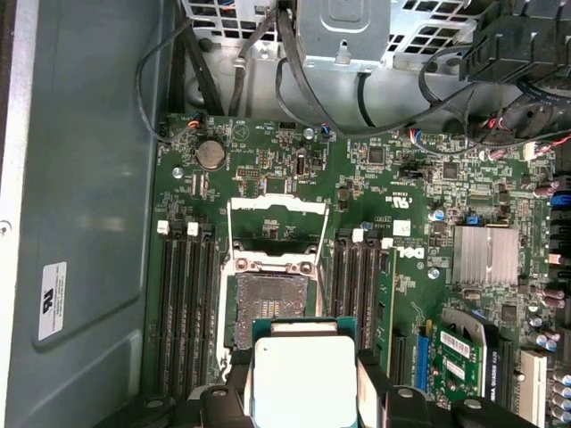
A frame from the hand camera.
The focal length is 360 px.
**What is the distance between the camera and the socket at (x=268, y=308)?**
0.252 m.

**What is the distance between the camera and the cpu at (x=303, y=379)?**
0.143 m.

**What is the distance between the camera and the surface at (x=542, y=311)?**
0.269 m.

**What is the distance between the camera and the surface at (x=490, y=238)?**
0.259 m.

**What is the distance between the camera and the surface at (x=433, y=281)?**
0.266 m.

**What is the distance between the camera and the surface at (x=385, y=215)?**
0.265 m.

